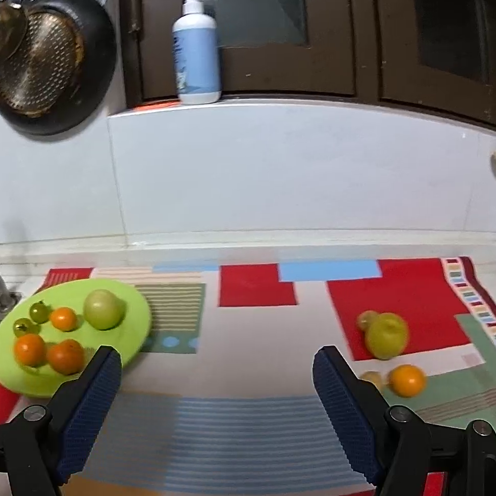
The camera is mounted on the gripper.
### What's the actual width across the pale green apple at pixel column 104, row 309?
Around 0.053 meters

### For my depth test, please say which of the pale green apple at pixel column 104, row 309 and the yellow-green apple at pixel column 386, row 334 is the farther object.
The pale green apple

### Work out whether the patchwork mat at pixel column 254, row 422 or the lime-green plate is the more distant one.
The lime-green plate

### Depth estimate for the loose orange, please.
Around 0.248 meters

